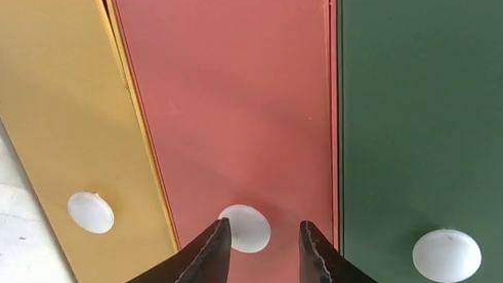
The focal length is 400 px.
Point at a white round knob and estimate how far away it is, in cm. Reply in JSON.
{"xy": [447, 255], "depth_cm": 13.3}
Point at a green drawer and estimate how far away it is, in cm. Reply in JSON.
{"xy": [474, 39], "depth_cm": 10.2}
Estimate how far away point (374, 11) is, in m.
0.106
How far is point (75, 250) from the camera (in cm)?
20.8
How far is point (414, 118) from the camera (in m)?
0.118
